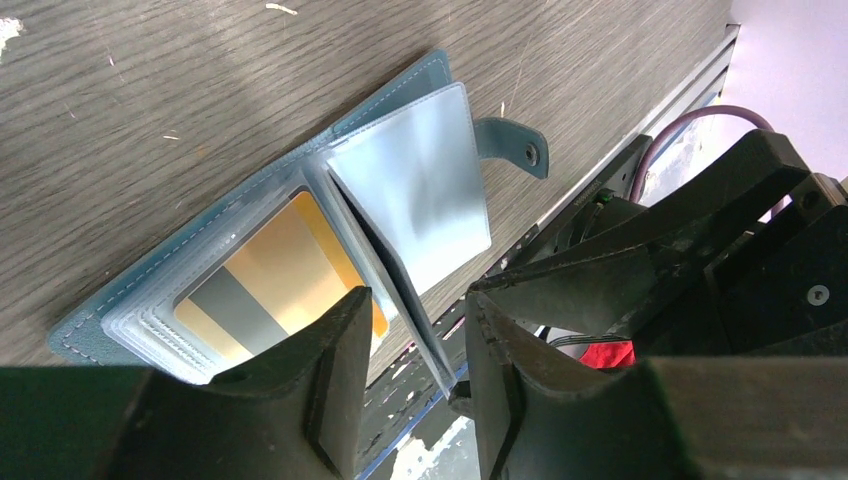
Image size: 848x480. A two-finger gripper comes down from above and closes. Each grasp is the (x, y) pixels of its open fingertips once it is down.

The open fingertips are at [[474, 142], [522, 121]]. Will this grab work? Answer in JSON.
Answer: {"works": true}

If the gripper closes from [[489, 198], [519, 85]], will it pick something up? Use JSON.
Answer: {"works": true}

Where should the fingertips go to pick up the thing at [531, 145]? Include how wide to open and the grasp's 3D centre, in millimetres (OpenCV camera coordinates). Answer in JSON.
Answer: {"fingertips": [[476, 167], [522, 128]], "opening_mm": 37, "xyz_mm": [38, -47, 214]}

